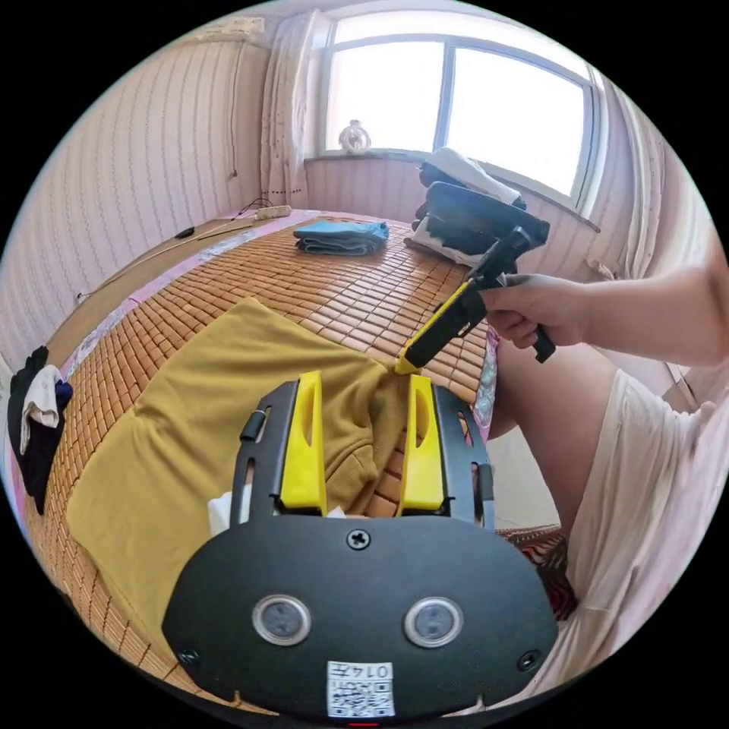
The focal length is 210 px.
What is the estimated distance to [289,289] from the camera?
1.401 feet

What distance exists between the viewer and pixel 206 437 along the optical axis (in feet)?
0.637

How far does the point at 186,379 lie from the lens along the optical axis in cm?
22.9

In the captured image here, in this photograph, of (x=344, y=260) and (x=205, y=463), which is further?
(x=344, y=260)

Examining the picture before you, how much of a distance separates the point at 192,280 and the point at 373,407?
0.666 meters

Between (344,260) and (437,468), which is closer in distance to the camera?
(437,468)

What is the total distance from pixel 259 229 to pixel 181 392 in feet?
3.115

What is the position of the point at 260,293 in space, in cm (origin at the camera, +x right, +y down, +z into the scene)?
(-23.5, -17.1, 41.1)

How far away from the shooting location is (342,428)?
0.706 feet

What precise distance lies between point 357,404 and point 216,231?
133.9 centimetres

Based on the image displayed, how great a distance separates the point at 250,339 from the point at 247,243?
26.53 inches

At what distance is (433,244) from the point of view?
532 mm

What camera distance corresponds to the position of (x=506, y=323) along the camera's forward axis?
7.09 inches

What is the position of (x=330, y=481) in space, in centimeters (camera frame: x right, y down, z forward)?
(-3.5, 10.1, 18.3)

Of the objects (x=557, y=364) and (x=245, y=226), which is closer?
(x=557, y=364)

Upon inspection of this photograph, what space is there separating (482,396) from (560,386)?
11.8 centimetres

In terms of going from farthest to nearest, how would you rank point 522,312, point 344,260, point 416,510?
point 344,260 > point 522,312 > point 416,510

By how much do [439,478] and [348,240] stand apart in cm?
63.0

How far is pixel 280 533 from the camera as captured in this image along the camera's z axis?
4.4cm

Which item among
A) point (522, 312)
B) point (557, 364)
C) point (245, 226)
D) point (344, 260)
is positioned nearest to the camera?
point (522, 312)

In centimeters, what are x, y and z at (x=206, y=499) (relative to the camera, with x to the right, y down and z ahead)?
(-16.1, 12.6, 15.4)

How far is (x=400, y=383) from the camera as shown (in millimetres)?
263

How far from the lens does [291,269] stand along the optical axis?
0.490 meters
